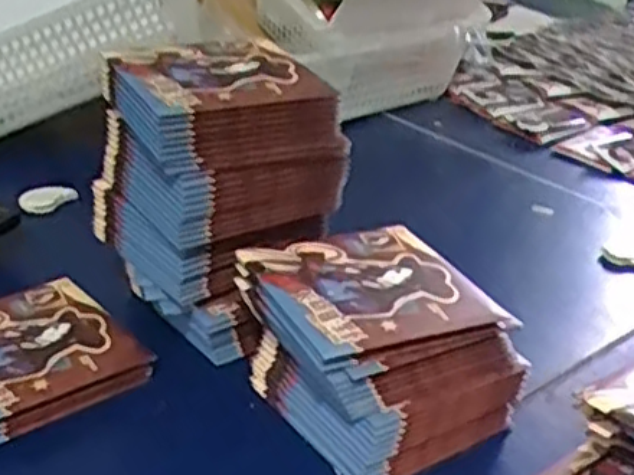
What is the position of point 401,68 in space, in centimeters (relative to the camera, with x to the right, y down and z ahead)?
(10.0, -20.0, 104.6)

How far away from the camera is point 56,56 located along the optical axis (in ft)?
2.773

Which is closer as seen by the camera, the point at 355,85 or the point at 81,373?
the point at 81,373

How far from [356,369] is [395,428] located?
0.168 ft

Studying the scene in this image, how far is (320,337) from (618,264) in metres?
0.400

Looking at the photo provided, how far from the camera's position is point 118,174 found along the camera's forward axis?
59.8 cm

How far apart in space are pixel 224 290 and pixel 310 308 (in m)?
0.115

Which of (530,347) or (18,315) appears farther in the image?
(530,347)

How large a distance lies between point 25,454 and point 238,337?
151mm

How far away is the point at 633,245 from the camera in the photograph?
2.586 feet

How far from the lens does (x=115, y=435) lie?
1.784 feet

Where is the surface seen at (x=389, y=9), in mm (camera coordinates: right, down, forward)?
(79, -248, 962)

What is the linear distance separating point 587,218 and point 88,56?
0.508 metres

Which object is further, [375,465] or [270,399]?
[270,399]

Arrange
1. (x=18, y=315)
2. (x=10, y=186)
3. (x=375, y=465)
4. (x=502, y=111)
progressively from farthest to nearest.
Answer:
(x=502, y=111), (x=10, y=186), (x=18, y=315), (x=375, y=465)

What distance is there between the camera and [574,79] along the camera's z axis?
117.2cm

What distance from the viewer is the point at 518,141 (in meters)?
1.017

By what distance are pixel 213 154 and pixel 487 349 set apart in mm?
194

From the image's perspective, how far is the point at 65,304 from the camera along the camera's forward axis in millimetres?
610

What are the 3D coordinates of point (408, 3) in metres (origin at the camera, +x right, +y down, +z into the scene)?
(0.101, -0.258, 0.977)

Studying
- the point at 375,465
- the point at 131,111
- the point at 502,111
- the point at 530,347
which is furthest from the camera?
the point at 502,111

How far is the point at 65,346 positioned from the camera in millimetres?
569

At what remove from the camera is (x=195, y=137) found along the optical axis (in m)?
0.506
